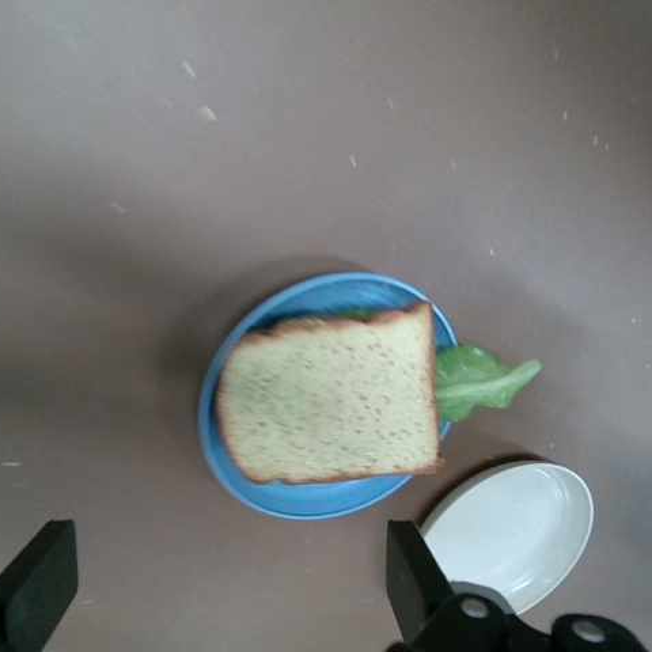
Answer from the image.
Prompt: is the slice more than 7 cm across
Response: Yes

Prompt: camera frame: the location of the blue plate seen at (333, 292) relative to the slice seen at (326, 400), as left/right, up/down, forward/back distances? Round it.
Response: 0 cm to the right, 7 cm up, 1 cm back

